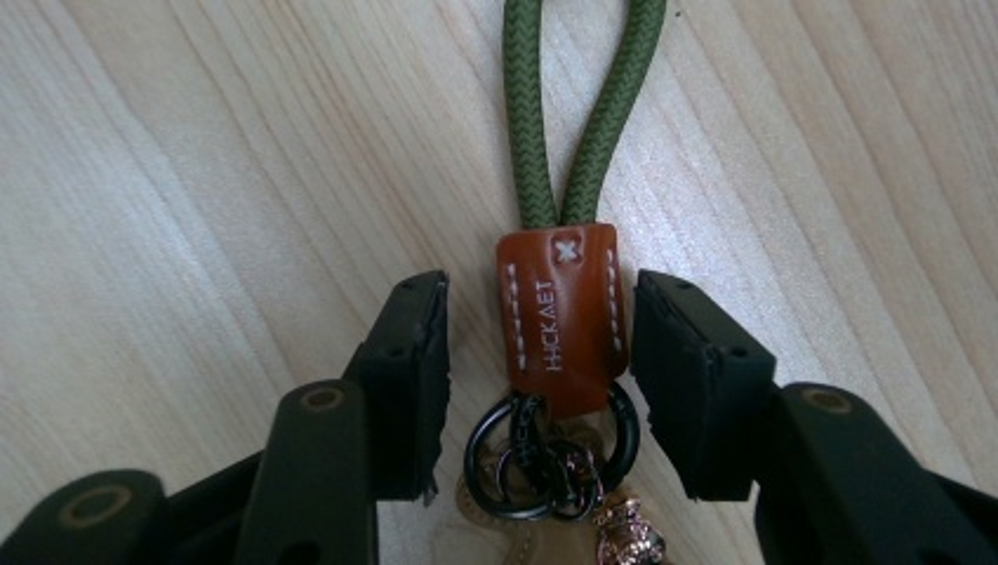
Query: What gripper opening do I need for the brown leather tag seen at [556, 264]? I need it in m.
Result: 0.023 metres
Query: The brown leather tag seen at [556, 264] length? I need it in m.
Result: 0.038 metres
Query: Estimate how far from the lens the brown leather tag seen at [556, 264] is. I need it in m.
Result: 0.099 metres
